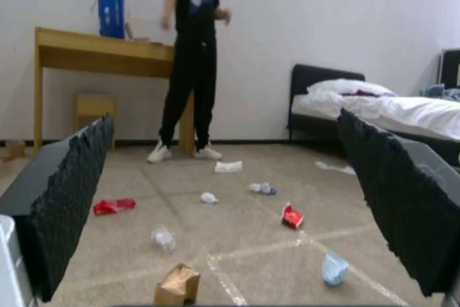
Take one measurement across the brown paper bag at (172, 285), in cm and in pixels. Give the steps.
Physical span ≈ 11.9 cm
Opposite edges: (158, 283), (197, 289)
Span in pixels = √((197 - 158)² + (289 - 283)²) = 39 px
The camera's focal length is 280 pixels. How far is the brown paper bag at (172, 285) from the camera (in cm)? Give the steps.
Depth = focal length × physical span / span in pixels = 280 × 11.9 / 39 = 85.4 cm
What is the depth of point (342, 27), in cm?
403.8
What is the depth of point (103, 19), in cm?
240.1
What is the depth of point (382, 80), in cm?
446.8
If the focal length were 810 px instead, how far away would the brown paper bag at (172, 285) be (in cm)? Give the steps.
Depth = focal length × physical span / span in pixels = 810 × 11.9 / 39 = 247.2 cm
